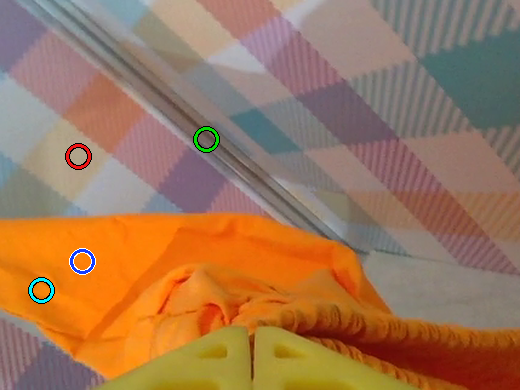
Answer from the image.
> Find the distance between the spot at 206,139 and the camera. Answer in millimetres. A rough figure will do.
~740 millimeters
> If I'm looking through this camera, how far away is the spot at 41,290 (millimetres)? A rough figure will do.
~375 millimeters
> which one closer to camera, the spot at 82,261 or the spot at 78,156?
the spot at 82,261
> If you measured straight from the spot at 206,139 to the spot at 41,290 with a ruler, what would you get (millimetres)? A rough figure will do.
~411 millimeters
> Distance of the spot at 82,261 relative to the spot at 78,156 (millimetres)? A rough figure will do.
~329 millimeters
